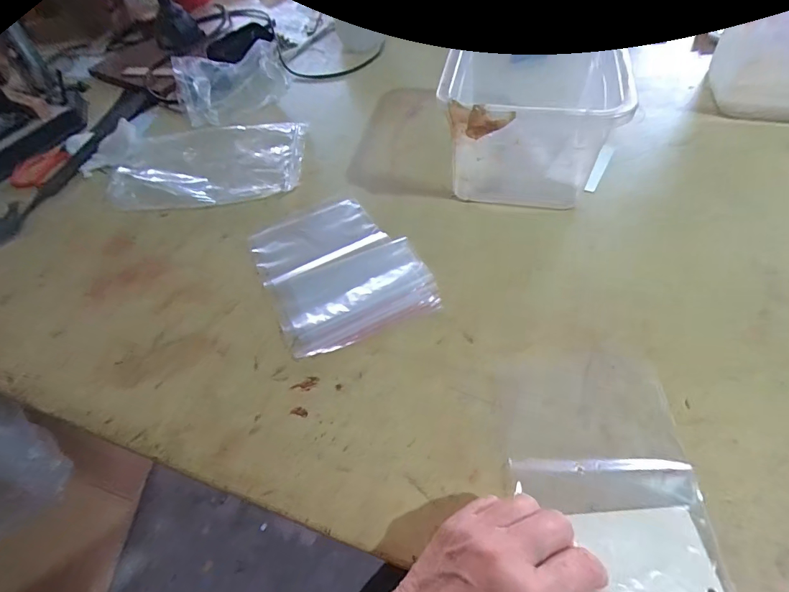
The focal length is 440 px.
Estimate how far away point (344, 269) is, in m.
0.456
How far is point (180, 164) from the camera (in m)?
0.576
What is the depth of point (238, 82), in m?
0.650
